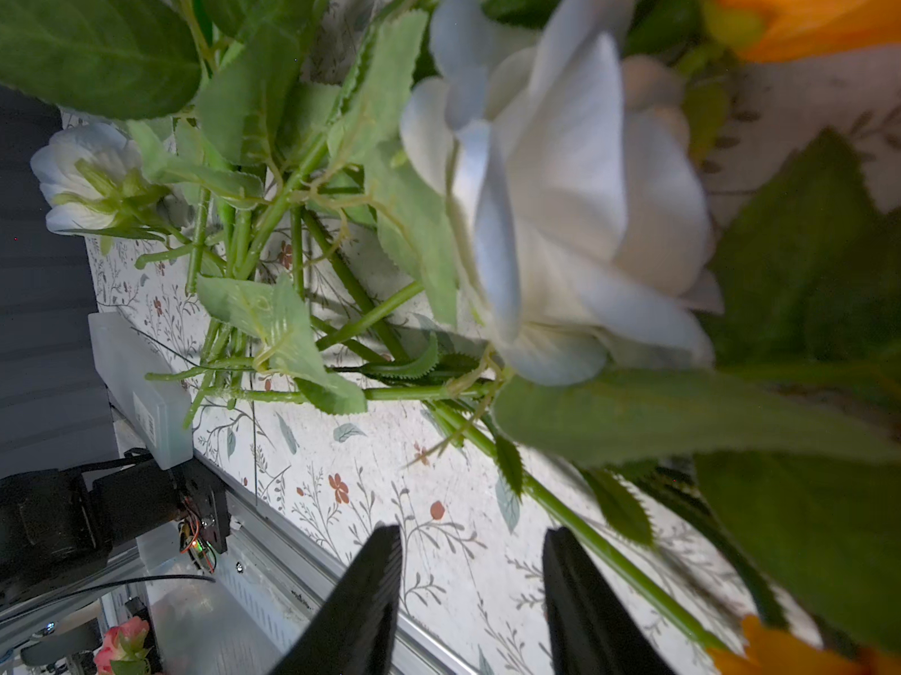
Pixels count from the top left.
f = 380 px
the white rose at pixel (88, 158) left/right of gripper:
left
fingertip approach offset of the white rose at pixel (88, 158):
22.2 cm
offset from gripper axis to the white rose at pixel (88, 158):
27.3 cm left / 7.0 cm up
